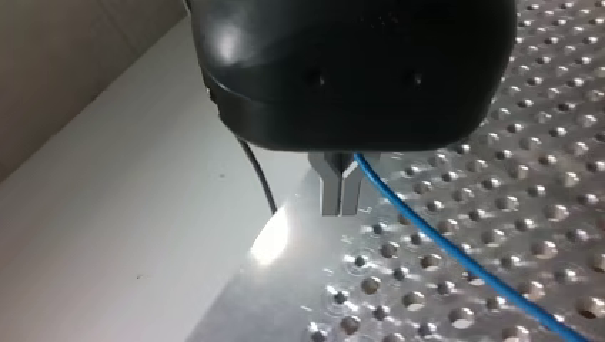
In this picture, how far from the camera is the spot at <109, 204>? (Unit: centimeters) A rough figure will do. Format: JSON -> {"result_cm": 155}
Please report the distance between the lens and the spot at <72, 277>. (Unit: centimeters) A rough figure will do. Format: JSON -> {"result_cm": 135}
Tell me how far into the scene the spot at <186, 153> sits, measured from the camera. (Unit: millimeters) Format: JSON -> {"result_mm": 1609}
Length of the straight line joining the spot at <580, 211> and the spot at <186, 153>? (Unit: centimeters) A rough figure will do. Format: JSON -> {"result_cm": 154}
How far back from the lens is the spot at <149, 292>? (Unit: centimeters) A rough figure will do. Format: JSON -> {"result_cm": 119}
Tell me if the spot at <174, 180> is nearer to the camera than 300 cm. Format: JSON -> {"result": true}
